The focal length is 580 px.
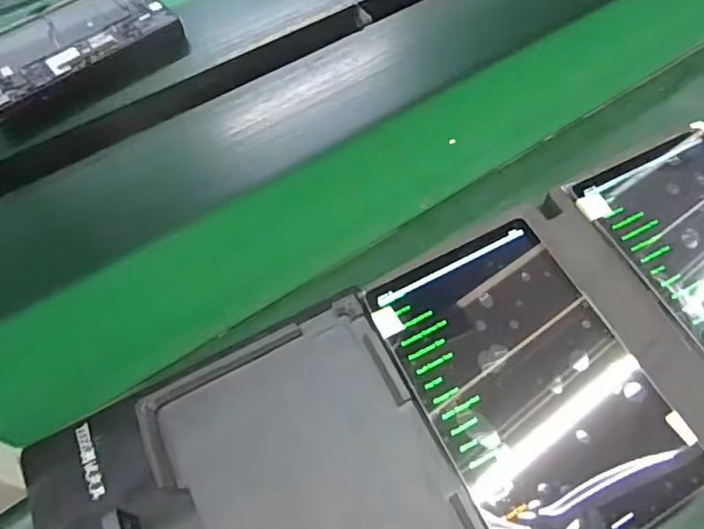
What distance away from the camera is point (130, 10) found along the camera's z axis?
2.594ft

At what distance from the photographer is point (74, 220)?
734 millimetres

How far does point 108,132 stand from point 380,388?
18.86 inches

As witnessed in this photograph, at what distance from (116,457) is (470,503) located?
0.271 meters

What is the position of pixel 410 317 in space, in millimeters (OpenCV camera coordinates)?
(52, 43, 491)

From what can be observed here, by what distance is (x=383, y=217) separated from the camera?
0.615 metres

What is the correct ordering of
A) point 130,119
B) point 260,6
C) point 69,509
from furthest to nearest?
point 260,6 → point 130,119 → point 69,509

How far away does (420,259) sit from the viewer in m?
0.522

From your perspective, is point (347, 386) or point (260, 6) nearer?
point (347, 386)

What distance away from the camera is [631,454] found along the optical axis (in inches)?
16.55

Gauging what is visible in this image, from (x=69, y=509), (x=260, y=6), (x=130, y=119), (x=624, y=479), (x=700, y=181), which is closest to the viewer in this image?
(x=624, y=479)

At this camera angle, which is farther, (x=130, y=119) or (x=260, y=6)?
(x=260, y=6)

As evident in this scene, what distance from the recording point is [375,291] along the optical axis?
507 mm

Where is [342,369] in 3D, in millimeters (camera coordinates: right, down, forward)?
(-5, 84, 483)

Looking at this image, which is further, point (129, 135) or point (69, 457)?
point (129, 135)

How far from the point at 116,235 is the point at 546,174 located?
1.747ft

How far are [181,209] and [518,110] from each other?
45.2 centimetres

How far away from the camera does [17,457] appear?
477 mm

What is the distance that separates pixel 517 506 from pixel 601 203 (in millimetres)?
279

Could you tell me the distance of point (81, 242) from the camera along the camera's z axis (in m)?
0.743

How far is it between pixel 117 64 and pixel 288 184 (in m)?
0.284

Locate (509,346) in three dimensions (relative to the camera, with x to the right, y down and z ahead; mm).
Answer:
(131, 66, 471)

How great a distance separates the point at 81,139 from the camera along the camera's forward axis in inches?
28.08
